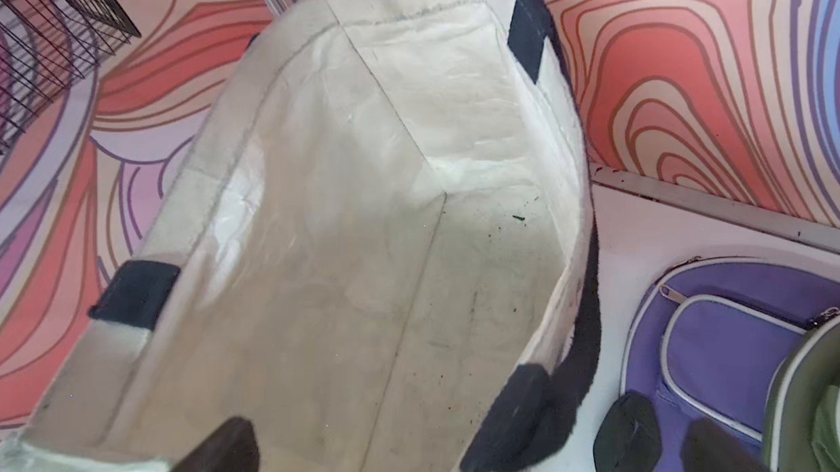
distance gripper fingertips→the purple case at (717, 342), in millimetres?
Answer:
299
